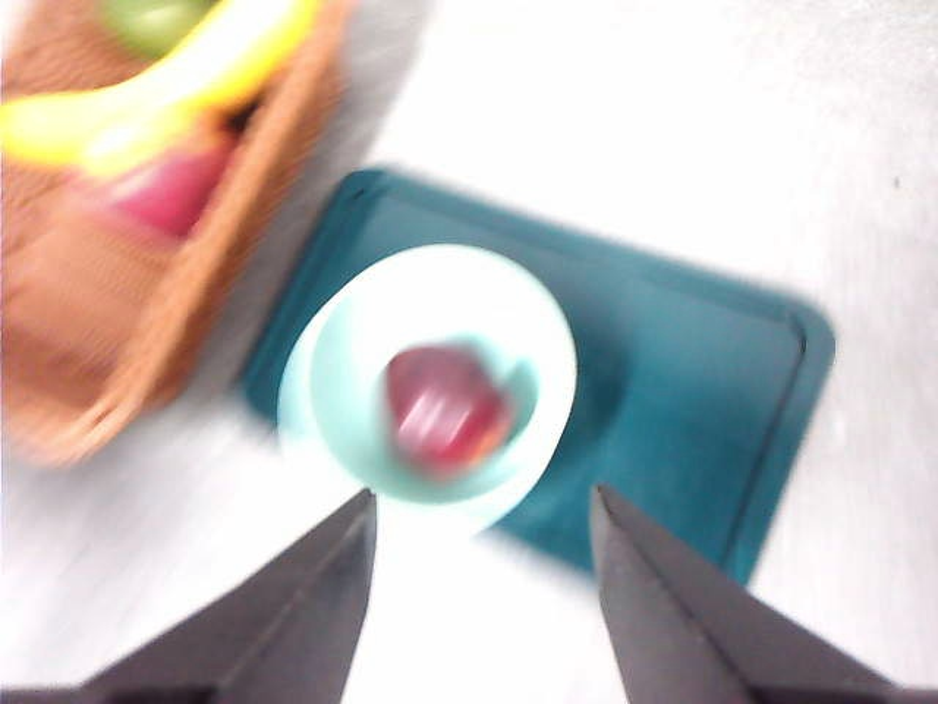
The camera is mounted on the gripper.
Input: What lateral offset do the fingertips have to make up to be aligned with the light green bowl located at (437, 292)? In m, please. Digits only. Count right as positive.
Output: -0.021
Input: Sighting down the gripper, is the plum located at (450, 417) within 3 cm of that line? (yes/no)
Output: no
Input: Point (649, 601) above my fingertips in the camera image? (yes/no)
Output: no
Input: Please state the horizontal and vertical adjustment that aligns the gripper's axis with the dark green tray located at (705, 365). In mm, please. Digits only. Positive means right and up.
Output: [104, -46]
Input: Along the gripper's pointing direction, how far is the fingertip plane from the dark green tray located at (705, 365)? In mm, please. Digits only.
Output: 181
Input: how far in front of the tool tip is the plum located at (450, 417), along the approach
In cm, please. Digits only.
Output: 13.9
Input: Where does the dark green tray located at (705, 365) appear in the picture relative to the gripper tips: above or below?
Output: above
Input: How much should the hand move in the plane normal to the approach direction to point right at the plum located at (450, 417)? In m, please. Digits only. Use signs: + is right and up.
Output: [-0.013, -0.052]
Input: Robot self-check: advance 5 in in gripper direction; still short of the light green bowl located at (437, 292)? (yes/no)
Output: yes
